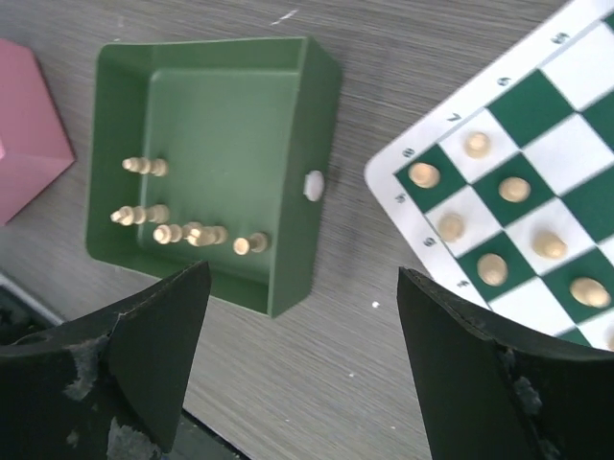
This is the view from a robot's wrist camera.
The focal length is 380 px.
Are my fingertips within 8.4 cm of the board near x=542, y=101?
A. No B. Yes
A

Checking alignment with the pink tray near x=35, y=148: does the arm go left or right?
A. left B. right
A

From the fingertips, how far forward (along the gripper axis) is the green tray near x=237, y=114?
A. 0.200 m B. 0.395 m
A

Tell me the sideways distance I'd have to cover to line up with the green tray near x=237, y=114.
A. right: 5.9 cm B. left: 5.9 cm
B

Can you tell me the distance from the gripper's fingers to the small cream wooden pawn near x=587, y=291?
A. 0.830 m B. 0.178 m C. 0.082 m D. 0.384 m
B

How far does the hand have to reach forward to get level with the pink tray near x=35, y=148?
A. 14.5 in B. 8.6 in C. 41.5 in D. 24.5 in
B

